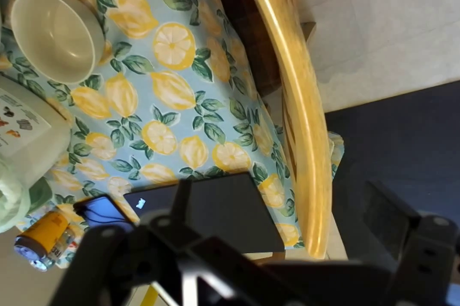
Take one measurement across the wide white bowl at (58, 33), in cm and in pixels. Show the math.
True span ≈ 14.7 cm
Opposite edges: (17, 41), (104, 41)
Span in pixels = 104 - 17 = 87 px
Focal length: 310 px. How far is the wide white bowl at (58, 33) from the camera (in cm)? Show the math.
Depth = focal length · true span / span in pixels = 310 · 14.7 / 87 = 52.4 cm
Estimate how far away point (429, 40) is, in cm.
107.4
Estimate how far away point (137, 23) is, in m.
0.511
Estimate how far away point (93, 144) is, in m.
0.717
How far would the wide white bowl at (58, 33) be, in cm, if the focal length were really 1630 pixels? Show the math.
Depth = focal length · true span / span in pixels = 1630 · 14.7 / 87 = 275.4 cm
